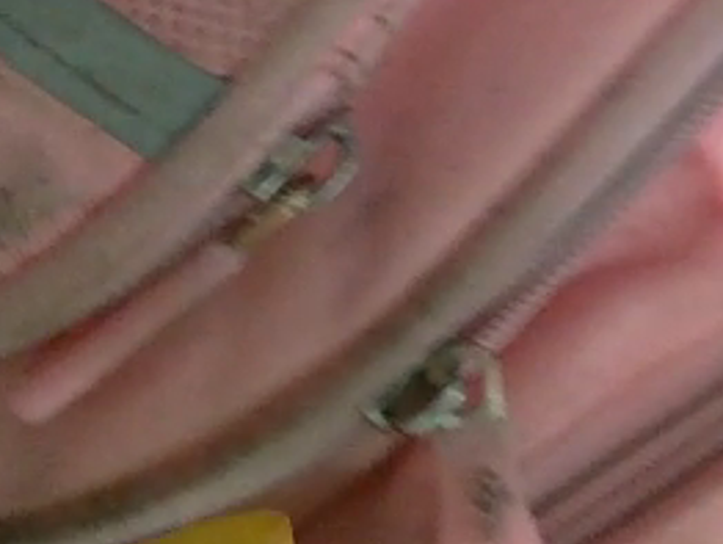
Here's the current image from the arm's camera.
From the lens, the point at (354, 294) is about 4.7 inches away.
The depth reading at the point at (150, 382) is 4.7 inches.
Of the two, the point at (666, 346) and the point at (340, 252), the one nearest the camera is the point at (340, 252).
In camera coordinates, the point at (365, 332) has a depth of 4.8 inches.
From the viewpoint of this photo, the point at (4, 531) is 4.8 inches away.
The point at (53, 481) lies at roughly 4.8 inches from the camera.
